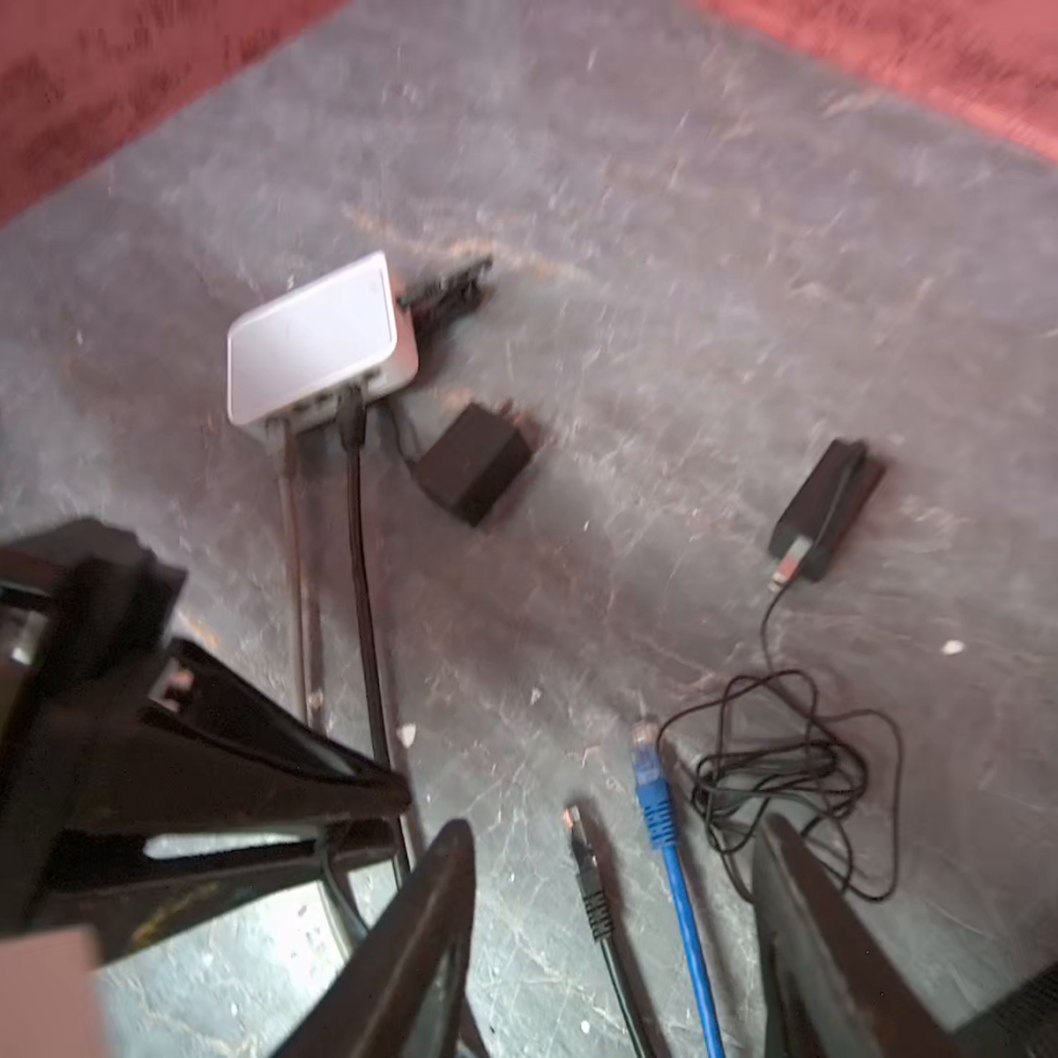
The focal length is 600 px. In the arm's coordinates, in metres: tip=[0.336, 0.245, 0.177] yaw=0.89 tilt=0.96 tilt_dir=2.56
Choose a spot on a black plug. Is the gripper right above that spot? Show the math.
Black plug: pixel (585, 852)
Going straight down, the gripper lands at: (652, 850)
Offset right in the image ≈ -0.026 m
Offset up in the image ≈ 0.000 m
Image right, in the arm's axes = (cos(yaw), sin(yaw)) = (cos(0.89), sin(0.89)) = (0.629, 0.777)
Image up, in the arm's axes = (-sin(yaw), cos(yaw)) = (-0.777, 0.629)
Move = offset right × image right + offset up × image up = -0.026 × (0.629, 0.777) + 0.000 × (-0.777, 0.629) = (-0.016, -0.020) m
Target = tip + move = (0.336, 0.245) + (-0.016, -0.020) = (0.320, 0.225) m
Length of the move = √((-0.016)² + (-0.020)²) = 0.026 m
Lined up (within 0.02 m)? 0.026 ≥ 0.02, so no
